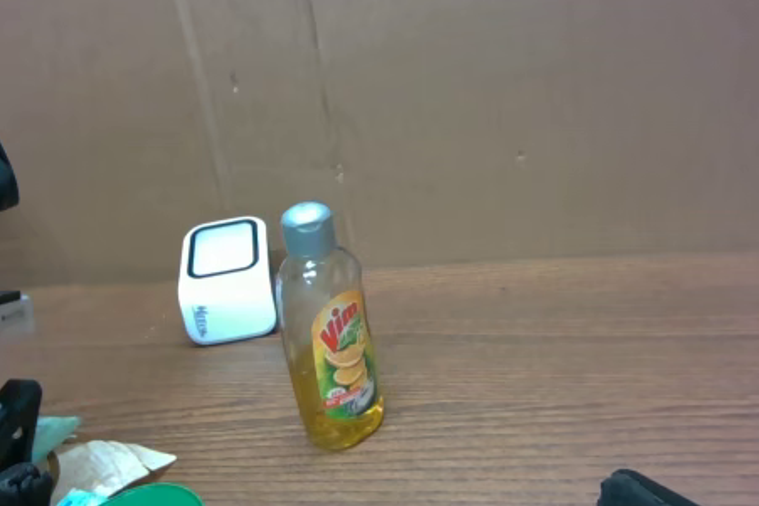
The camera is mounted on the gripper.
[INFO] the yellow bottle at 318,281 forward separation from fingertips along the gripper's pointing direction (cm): 23
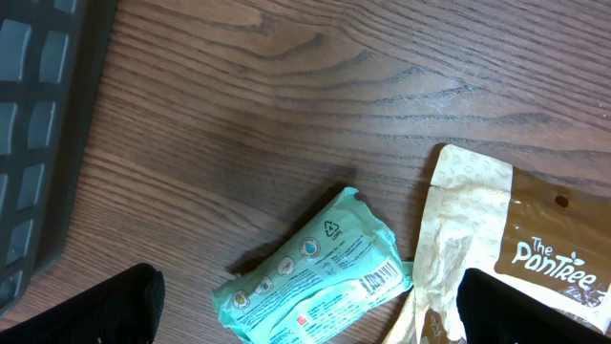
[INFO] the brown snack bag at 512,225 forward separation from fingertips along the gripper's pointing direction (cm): 7
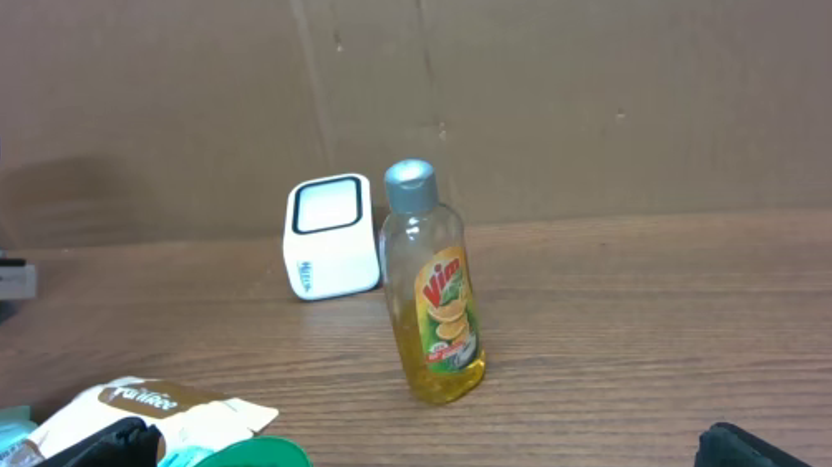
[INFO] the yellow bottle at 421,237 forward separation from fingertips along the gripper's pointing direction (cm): 23
